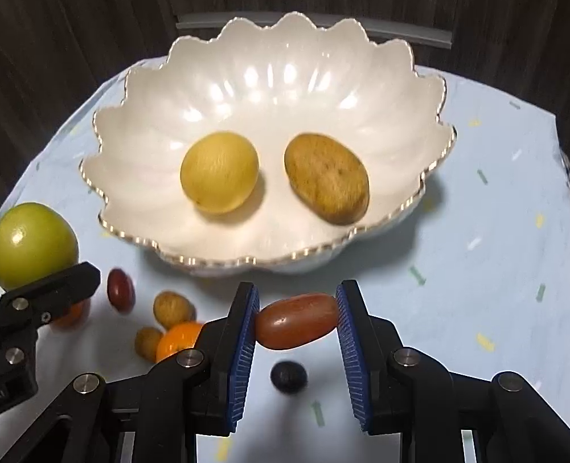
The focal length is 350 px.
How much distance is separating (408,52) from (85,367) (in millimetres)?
359

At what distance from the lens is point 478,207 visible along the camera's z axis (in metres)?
0.246

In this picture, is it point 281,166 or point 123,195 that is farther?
point 281,166

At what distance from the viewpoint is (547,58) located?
446 mm

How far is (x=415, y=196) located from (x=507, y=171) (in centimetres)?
15.3

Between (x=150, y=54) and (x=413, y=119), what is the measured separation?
76.1 centimetres

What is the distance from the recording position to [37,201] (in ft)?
0.974

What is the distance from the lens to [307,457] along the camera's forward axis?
0.562 ft

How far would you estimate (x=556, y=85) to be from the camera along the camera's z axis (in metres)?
0.478

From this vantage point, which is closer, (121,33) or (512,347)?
(512,347)

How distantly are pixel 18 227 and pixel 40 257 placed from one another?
0.058 feet

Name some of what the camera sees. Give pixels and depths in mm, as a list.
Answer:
- white scalloped bowl [155, 148]: 296 mm
- round yellow fruit [220, 171]: 224 mm
- small red oblong fruit [298, 321]: 115 mm
- cloth [491, 262]: 219 mm
- dark blue berry [288, 376]: 192 mm
- brown oval fruit [327, 177]: 232 mm

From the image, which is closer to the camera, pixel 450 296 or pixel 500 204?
pixel 450 296

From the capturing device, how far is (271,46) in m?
0.327

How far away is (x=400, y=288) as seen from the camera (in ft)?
0.727

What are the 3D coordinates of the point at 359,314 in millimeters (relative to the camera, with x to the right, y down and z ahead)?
(21, 24, 97)

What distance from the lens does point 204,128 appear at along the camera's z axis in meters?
0.323

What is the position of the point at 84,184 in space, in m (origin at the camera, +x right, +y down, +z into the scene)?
(-0.197, -0.042, 0.303)
